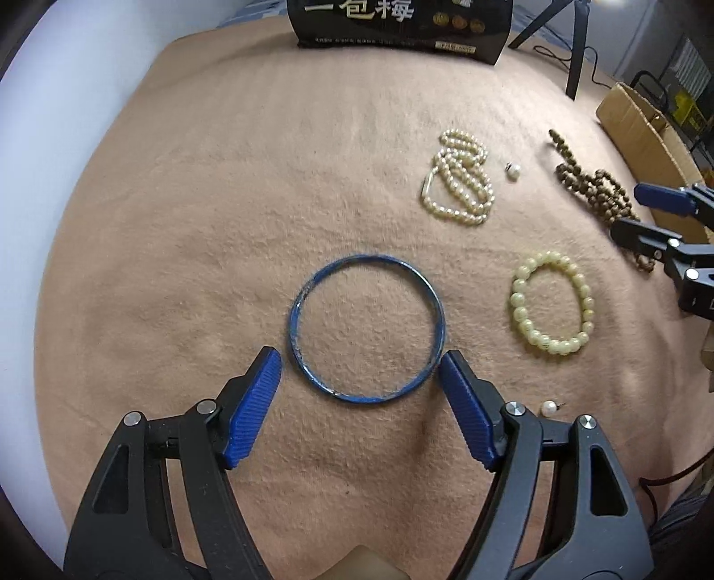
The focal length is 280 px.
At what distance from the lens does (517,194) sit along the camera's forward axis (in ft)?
0.479

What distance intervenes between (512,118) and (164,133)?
305mm

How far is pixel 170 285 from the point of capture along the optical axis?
0.130 meters

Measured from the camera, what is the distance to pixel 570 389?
10.8 centimetres

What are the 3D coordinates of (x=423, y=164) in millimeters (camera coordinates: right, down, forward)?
(39, -71, 153)

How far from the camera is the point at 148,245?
13.9 cm

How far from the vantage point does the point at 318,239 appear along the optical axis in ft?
0.448

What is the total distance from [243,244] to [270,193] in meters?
0.034

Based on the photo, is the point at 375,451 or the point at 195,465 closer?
the point at 195,465

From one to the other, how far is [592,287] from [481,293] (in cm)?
8.6

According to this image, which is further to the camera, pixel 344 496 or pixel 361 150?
pixel 361 150

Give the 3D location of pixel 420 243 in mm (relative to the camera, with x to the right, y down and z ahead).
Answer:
(31, -19, 135)

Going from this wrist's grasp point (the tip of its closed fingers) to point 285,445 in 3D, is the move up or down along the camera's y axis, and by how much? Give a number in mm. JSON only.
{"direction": "down", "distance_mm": 39}

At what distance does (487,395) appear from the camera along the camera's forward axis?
0.078 meters

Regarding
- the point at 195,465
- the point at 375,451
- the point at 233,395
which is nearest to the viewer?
the point at 195,465

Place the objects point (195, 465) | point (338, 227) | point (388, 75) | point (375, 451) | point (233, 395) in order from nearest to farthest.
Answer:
point (195, 465) < point (233, 395) < point (375, 451) < point (338, 227) < point (388, 75)

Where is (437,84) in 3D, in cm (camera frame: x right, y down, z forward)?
(7.0, -17.3, 18.7)

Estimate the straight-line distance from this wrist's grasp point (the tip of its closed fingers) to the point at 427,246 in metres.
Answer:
0.063

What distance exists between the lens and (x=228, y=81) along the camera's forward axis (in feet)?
0.651

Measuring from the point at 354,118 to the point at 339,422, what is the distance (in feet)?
0.609

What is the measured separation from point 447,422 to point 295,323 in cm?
8.3

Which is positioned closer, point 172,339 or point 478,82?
point 172,339

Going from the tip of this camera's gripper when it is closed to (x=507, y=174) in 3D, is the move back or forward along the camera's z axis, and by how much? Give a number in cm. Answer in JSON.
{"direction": "forward", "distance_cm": 2.1}

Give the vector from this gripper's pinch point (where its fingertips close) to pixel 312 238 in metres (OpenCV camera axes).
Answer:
(-0.023, -0.057, 0.006)

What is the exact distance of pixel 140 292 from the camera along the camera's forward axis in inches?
5.06

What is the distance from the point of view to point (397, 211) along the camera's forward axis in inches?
5.56

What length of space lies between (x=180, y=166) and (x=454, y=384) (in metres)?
0.218
